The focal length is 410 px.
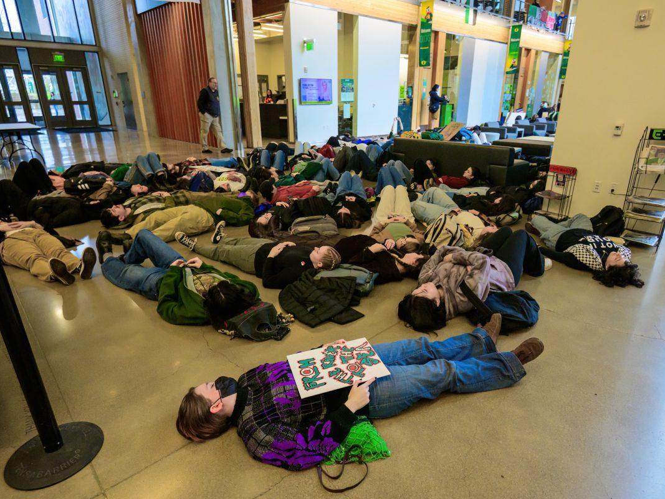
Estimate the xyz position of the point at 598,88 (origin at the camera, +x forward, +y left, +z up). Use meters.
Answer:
(4.77, -3.05, 1.84)

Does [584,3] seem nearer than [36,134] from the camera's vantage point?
Yes

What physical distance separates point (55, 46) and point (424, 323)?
21.1 m

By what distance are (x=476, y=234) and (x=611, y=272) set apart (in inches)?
46.0

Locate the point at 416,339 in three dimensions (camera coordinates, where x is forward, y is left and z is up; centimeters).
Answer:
(251, -51, -55)

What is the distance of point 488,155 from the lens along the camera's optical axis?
660cm

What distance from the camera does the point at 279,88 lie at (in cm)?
1940

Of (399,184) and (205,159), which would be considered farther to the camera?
(205,159)

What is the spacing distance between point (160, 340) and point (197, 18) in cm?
1161

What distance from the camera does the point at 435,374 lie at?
221cm

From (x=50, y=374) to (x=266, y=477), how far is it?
5.32ft

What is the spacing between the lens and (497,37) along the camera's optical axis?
18675 mm

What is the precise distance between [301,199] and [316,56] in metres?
8.51

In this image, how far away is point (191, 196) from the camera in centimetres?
591

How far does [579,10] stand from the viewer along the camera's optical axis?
4.73m

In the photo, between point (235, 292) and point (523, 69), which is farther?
point (523, 69)

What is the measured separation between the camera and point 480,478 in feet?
5.94

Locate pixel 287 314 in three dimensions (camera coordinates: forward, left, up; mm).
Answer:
(3133, 351, -500)

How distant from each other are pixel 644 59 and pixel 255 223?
15.0ft

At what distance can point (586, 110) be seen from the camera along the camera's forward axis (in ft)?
16.1

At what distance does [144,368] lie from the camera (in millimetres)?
2546

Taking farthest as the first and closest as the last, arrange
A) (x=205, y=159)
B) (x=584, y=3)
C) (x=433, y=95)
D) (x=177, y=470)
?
(x=433, y=95) > (x=205, y=159) > (x=584, y=3) > (x=177, y=470)

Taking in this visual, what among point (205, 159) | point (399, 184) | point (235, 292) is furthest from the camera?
point (205, 159)
